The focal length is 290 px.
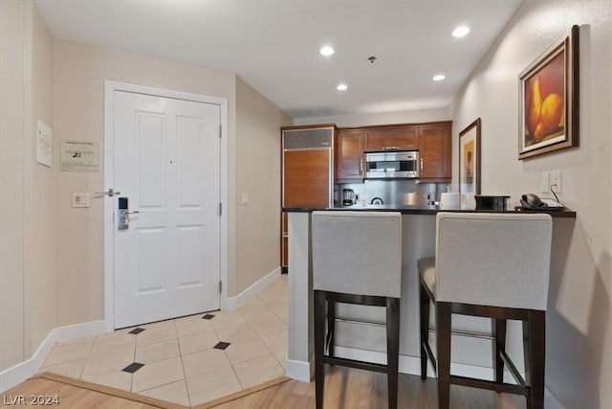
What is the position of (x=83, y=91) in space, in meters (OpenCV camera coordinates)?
(-1.77, -0.90, 2.30)

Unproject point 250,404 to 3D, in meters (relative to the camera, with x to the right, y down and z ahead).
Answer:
(-0.30, 1.07, 1.54)

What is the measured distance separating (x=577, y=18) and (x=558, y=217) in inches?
35.7

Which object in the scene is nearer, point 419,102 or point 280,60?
point 280,60

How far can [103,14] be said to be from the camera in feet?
6.44

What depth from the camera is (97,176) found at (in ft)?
7.69

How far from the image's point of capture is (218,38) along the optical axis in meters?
2.27

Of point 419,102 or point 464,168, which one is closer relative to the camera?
point 464,168

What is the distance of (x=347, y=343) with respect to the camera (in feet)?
6.23

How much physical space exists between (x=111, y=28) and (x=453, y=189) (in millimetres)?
3981

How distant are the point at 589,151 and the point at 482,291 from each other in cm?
75

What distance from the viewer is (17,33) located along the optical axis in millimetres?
1727

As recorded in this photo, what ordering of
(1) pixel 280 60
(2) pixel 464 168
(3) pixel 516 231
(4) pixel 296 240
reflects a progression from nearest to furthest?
(3) pixel 516 231
(4) pixel 296 240
(1) pixel 280 60
(2) pixel 464 168

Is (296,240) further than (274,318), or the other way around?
(274,318)

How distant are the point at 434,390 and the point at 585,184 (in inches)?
51.4

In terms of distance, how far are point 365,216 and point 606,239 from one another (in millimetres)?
931

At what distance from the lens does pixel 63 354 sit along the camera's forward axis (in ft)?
6.68

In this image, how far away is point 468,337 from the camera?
1.71 m

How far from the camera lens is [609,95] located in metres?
1.11

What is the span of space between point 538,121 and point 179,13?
234 centimetres

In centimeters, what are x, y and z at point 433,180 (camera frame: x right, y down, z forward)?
(180, -34, 406)

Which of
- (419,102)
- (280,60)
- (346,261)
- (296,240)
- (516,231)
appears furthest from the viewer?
(419,102)

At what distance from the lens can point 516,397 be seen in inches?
62.4
